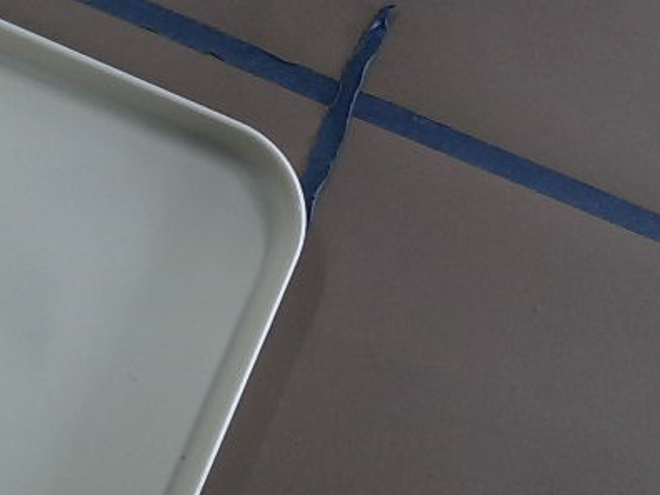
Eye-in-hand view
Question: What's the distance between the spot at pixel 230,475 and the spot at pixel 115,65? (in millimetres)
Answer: 145 mm.

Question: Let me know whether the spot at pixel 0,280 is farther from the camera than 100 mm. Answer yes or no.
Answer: Yes.

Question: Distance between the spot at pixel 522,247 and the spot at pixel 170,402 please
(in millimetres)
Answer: 134 mm.

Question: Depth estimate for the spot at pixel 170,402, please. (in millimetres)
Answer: 255 mm.

